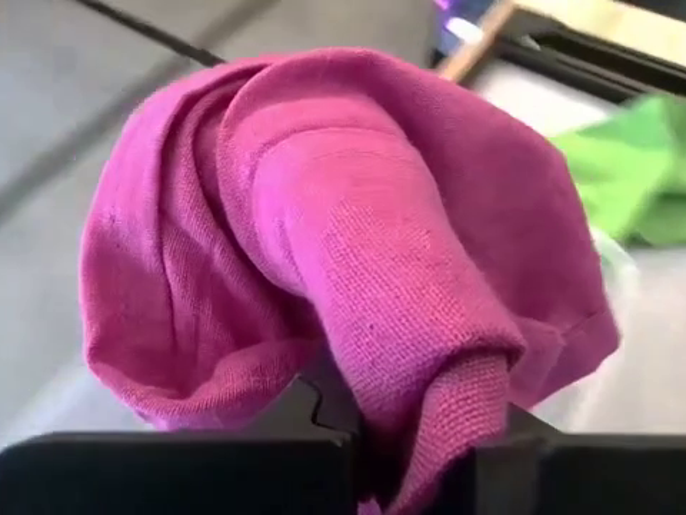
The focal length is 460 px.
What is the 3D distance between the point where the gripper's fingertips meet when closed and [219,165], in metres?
0.056

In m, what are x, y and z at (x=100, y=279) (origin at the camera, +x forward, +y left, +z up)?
(0.125, 0.067, -0.006)

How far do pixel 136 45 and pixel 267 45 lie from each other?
597 millimetres

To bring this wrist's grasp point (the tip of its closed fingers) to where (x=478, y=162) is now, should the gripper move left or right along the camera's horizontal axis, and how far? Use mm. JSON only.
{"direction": "right", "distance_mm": 29}

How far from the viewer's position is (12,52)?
203.4cm

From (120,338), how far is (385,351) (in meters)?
0.087

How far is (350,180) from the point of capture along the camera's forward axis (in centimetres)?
9.1

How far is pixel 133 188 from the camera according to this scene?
0.397 ft

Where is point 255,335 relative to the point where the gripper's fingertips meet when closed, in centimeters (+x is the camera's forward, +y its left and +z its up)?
(1.4, 3.1, -0.1)

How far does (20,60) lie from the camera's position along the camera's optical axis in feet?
6.569

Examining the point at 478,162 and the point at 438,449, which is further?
the point at 478,162

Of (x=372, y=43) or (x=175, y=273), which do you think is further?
(x=372, y=43)

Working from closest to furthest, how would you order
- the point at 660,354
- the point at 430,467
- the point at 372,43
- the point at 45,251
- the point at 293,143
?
1. the point at 430,467
2. the point at 293,143
3. the point at 660,354
4. the point at 45,251
5. the point at 372,43

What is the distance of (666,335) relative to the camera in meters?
0.362

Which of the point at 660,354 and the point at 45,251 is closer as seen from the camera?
the point at 660,354

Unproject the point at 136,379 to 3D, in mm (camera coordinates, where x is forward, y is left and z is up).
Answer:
(123, 56, -33)

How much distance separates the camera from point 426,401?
67mm

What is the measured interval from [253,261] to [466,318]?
2.27 inches

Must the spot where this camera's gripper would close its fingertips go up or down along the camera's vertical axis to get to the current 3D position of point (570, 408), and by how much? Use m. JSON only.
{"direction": "down", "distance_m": 0.089}

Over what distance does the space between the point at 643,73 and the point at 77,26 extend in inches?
95.37

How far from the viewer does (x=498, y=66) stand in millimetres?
523

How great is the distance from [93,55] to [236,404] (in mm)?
2370

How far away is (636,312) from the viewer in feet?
1.219

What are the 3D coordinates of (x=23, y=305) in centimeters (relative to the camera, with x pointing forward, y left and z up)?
(137.9, 98.0, -14.7)

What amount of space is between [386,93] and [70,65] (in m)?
2.352

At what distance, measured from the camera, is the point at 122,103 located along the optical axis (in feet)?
6.030

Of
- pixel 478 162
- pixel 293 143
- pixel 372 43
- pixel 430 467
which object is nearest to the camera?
pixel 430 467
